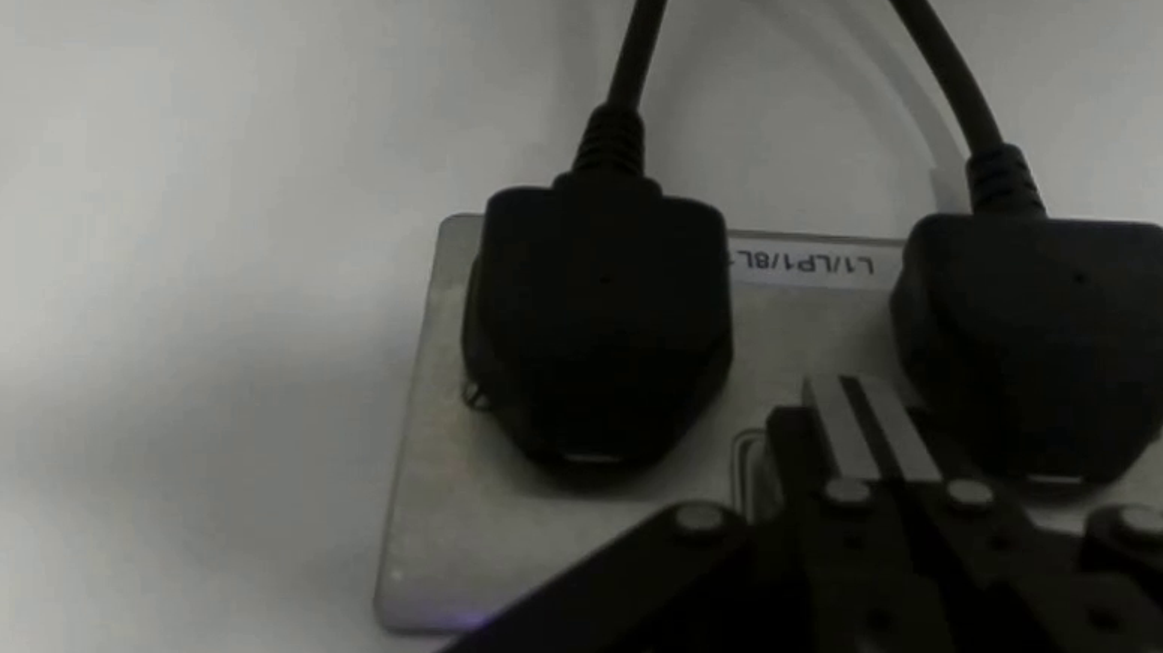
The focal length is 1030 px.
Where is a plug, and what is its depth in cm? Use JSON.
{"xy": [1052, 312], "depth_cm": 16.8}
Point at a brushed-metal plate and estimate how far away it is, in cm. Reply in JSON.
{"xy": [499, 521], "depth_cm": 16.6}
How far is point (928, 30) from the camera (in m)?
0.229
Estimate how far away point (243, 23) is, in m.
0.240
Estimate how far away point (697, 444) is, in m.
0.178
